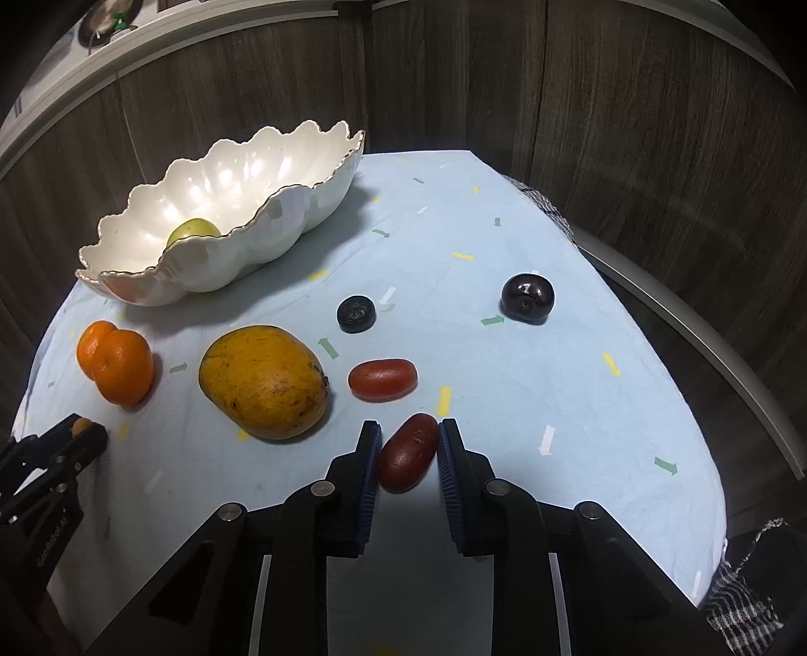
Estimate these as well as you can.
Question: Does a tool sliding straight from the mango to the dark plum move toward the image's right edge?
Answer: yes

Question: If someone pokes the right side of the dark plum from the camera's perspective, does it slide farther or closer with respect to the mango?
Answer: closer

